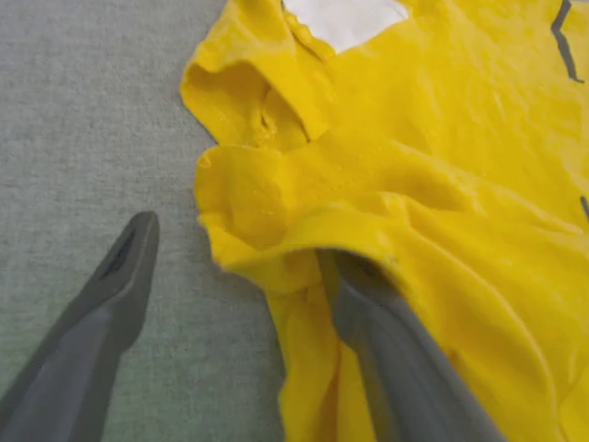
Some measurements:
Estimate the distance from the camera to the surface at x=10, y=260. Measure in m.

0.106 m

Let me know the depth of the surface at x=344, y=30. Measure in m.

0.183 m

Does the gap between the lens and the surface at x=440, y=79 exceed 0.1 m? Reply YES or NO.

YES

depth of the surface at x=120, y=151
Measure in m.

0.130 m

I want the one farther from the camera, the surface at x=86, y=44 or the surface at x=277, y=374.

the surface at x=86, y=44

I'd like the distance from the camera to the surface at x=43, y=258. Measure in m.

0.109 m

